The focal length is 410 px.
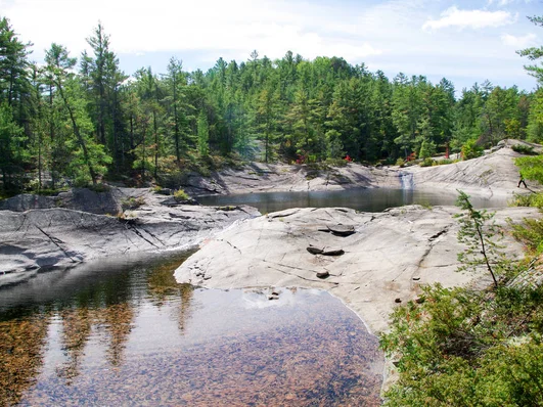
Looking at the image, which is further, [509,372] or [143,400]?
[143,400]

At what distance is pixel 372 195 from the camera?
5861 centimetres

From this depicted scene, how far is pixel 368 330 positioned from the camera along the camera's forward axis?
563 inches

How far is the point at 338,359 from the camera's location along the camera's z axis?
1226 cm

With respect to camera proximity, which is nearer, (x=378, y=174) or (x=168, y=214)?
(x=168, y=214)

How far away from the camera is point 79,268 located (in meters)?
25.1

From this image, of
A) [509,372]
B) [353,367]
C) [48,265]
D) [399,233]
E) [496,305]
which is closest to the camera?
[509,372]

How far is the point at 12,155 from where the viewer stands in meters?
39.7

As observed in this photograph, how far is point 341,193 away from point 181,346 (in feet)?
169

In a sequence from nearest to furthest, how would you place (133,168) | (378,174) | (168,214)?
(168,214)
(133,168)
(378,174)

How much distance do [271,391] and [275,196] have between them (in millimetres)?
50548

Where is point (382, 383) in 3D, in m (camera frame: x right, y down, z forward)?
(2.90, 4.70, 10.71)

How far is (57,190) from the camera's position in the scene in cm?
4068

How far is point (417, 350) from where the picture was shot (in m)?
9.28

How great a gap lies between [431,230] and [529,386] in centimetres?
1572

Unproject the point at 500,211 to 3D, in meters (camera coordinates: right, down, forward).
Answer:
(12.38, 0.41, 22.20)

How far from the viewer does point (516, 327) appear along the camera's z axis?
8.92 metres

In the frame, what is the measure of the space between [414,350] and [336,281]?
31.7 ft

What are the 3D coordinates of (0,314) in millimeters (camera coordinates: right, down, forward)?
(-11376, 4657, 17281)

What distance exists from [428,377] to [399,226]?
15840mm

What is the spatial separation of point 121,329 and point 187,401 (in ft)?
19.4

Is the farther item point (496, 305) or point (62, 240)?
point (62, 240)

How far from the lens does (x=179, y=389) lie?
35.9 feet
